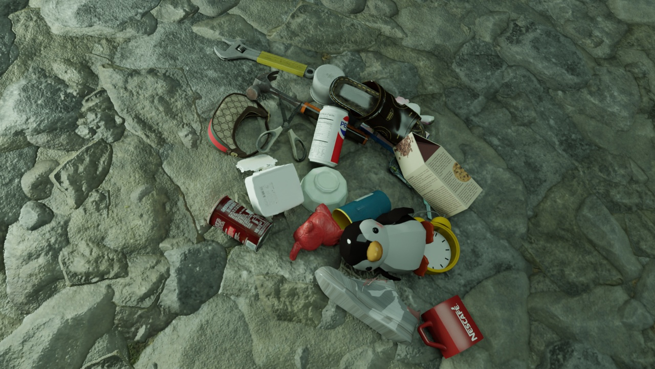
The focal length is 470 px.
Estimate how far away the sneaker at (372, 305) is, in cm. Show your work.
Edges: (319, 267), (414, 331)
True span parallel to the image plane ≈ 23.2 cm
Span in the image = √((414 − 319)² + (331 − 267)²) = 115 px
Distance = focal length × true span / span in the image = 470 × 23.2 / 115 = 94.8 cm
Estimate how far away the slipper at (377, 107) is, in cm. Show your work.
Edges: (339, 76), (424, 137)
True span parallel to the image plane ≈ 25.1 cm
Span in the image = √((424 − 339)² + (137 − 76)²) = 105 px
Distance = focal length × true span / span in the image = 470 × 25.1 / 105 = 112.4 cm
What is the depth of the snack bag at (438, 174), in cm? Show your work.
Edges: (402, 140), (467, 208)
True span parallel to the image plane ≈ 21.9 cm
Span in the image = √((467 − 402)² + (208 − 140)²) = 94 px
Distance = focal length × true span / span in the image = 470 × 21.9 / 94 = 109.5 cm
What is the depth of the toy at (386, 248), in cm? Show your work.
Edges: (339, 241), (432, 241)
True span parallel to the image plane ≈ 19.4 cm
Span in the image = 432 − 339 = 93 px
Distance = focal length × true span / span in the image = 470 × 19.4 / 93 = 98.0 cm
